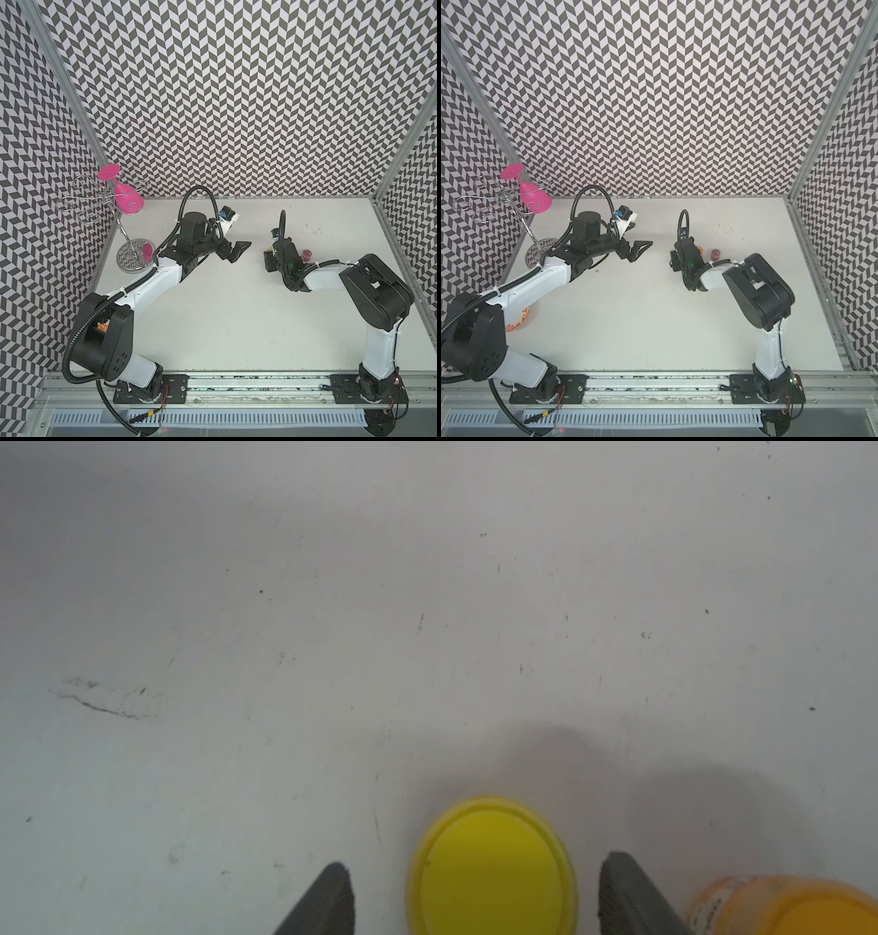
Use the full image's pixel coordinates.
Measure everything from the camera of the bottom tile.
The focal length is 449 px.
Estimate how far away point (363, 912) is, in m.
0.12
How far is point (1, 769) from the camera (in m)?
0.14
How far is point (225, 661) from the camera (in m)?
0.15
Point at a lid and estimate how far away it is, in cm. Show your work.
Position in the image: (492, 894)
Edges: (407, 900), (577, 900)
Apparent size = 577 - 407 = 170 px
Real size ≈ 3.6 cm
Distance = focal length · real size / apparent size = 449 · 3.6 / 170 = 9.5 cm
